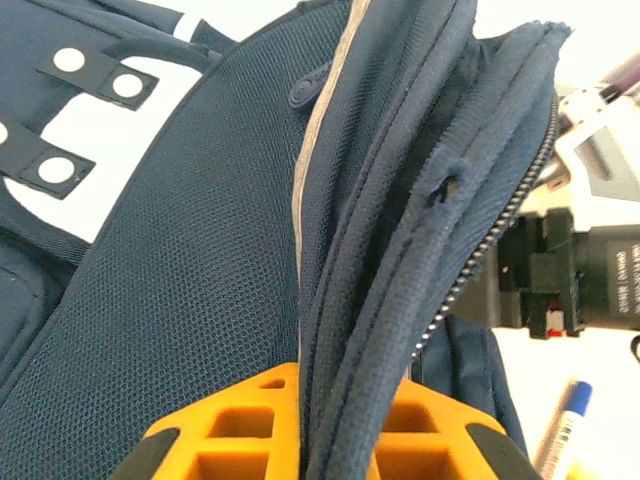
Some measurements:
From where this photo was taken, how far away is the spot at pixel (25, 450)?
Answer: ~12.9 centimetres
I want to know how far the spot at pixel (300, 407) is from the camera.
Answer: ~6.7 centimetres
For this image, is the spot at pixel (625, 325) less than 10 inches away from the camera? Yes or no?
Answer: Yes
